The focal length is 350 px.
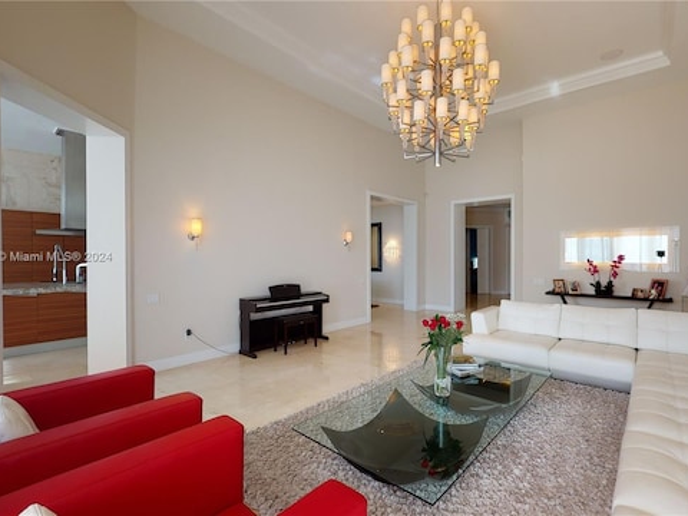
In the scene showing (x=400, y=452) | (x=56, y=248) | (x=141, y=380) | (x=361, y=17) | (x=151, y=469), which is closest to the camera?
(x=151, y=469)

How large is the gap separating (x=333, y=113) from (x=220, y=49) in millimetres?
2104

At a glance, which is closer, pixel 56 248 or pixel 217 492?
pixel 217 492

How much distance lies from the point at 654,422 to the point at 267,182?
502 cm

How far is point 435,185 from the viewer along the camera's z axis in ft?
26.8

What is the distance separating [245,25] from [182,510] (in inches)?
180

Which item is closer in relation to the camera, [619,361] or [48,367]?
[619,361]

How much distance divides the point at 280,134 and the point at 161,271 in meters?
2.61

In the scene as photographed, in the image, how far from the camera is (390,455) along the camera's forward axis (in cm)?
198

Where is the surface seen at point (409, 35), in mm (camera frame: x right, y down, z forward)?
(643, -2130, 3321)

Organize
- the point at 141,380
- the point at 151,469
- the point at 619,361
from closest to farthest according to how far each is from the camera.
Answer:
the point at 151,469, the point at 141,380, the point at 619,361

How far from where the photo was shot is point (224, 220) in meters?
4.96

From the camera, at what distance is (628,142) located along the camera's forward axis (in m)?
4.98

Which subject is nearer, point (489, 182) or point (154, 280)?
point (154, 280)

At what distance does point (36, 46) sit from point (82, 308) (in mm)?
3801

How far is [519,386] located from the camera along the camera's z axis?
8.96 feet

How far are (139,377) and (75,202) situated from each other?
15.9ft

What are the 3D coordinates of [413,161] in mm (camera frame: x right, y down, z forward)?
(1640, -2218, 7948)

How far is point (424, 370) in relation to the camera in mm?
3162

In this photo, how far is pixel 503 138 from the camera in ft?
22.9

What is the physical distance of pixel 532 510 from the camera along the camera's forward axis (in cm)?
174

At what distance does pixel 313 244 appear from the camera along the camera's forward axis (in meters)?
6.04

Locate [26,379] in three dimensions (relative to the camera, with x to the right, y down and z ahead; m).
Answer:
(-3.39, 1.31, 4.31)
